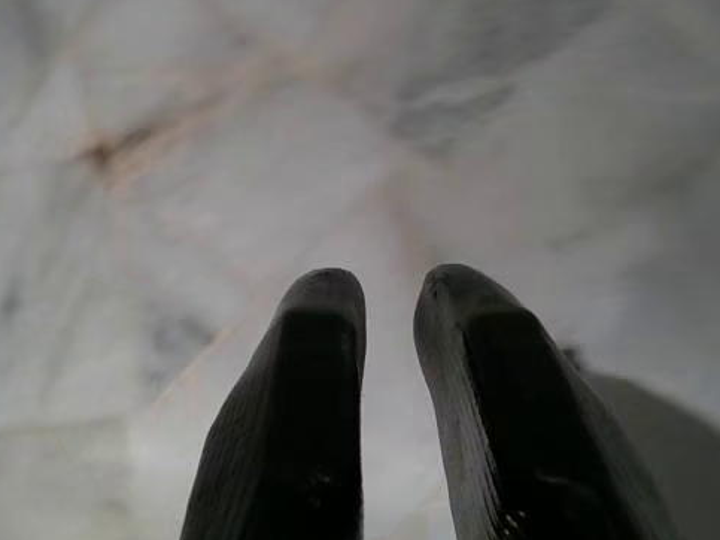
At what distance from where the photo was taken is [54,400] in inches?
30.18

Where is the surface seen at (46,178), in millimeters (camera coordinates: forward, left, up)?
(770, 406, 119)

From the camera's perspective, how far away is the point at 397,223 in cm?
68.8

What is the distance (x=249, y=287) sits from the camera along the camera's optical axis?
0.71 metres

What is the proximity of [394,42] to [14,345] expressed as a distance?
621 millimetres

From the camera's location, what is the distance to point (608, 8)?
0.76m

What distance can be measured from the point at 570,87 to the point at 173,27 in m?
0.50

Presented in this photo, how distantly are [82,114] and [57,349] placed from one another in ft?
1.00

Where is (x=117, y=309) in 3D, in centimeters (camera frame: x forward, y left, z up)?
(75.0, 30.3, -4.9)

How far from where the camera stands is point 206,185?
2.436 feet

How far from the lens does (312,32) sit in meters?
0.75

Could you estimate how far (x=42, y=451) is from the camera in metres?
0.77

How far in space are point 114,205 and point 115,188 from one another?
21mm

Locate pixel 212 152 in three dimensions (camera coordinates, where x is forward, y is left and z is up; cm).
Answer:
(74.5, 18.4, 14.6)

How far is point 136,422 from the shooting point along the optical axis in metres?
0.74

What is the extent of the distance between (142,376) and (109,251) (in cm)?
16.2

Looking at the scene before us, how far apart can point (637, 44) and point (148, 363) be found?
0.73m

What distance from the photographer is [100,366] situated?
752 mm
